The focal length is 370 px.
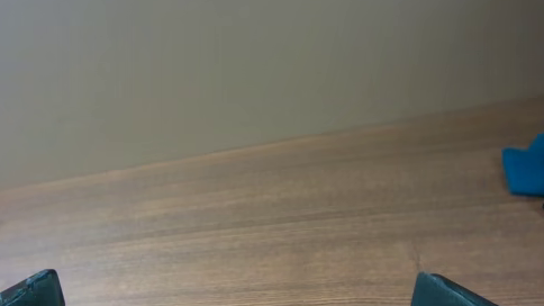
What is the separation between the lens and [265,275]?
1.163 ft

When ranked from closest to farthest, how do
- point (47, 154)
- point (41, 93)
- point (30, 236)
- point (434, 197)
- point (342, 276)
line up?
point (342, 276) < point (434, 197) < point (30, 236) < point (41, 93) < point (47, 154)

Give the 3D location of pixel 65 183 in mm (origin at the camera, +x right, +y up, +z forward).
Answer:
(-394, -59, 667)

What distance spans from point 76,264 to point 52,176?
34.2 centimetres

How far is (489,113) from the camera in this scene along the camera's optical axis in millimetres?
553

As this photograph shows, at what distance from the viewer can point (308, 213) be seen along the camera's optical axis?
43.0 cm

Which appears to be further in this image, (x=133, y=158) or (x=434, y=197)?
(x=133, y=158)

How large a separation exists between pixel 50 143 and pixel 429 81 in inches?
26.33

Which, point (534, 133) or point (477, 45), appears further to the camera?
point (477, 45)

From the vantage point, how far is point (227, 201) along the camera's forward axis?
0.490m

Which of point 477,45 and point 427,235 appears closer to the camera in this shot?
point 427,235

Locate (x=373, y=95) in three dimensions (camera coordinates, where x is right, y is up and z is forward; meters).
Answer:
(0.157, 0.090, 0.578)

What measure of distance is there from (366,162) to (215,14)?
0.995 feet

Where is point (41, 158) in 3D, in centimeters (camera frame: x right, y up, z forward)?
(-45.0, -1.0, 67.7)

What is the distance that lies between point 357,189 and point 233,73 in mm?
266

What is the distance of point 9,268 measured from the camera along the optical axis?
1.495 ft

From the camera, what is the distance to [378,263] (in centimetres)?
34.1

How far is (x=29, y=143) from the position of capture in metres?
0.662

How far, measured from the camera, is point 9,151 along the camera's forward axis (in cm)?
67.4

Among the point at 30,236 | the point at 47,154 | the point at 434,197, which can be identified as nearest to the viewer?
the point at 434,197

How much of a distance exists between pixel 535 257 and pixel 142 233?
0.414m

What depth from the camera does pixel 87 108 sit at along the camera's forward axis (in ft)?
2.029

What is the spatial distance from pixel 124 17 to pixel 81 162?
0.978 ft
